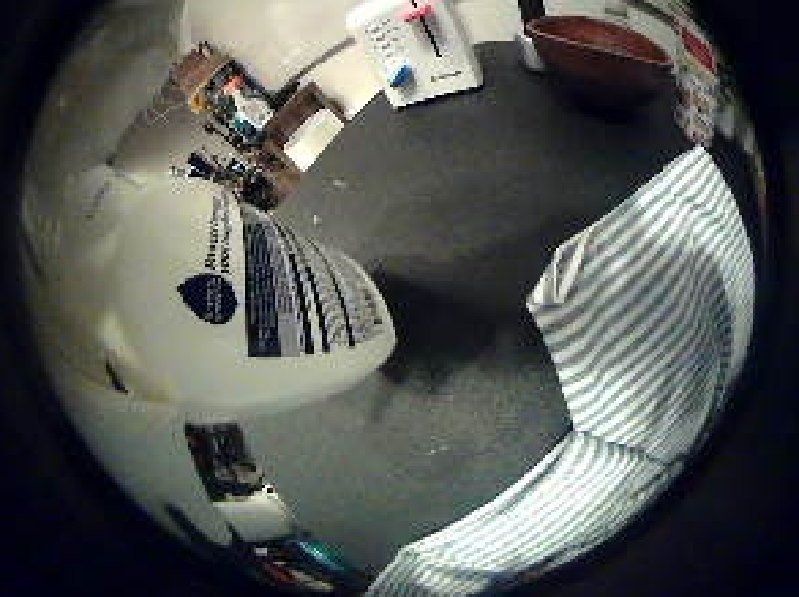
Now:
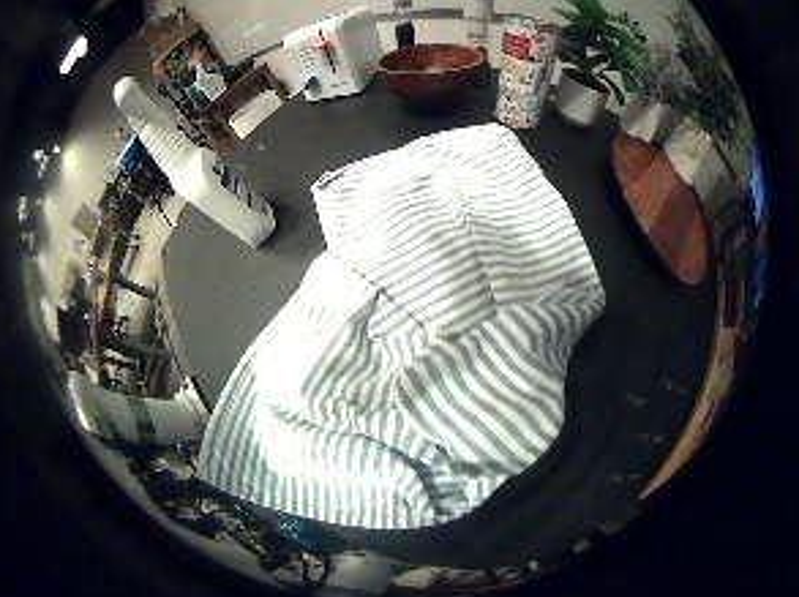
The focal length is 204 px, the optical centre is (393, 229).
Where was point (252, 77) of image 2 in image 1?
[299, 98]
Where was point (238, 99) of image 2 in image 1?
[289, 122]
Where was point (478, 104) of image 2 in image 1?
[647, 108]
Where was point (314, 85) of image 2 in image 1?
[406, 81]
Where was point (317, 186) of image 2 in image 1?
[544, 297]
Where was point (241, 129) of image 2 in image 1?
[298, 158]
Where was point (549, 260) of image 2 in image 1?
out of view
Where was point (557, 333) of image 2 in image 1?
out of view
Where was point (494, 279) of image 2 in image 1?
out of view
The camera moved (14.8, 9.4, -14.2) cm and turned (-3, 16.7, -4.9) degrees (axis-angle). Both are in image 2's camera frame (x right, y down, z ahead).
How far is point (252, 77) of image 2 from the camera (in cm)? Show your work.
Match in image 1: (299, 98)
Lens distortion: too large to triangulate
Depth ≈ 81.6 cm
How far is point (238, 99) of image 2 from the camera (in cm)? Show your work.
Match in image 1: (289, 122)
Lens distortion: too large to triangulate
Depth ≈ 82.8 cm
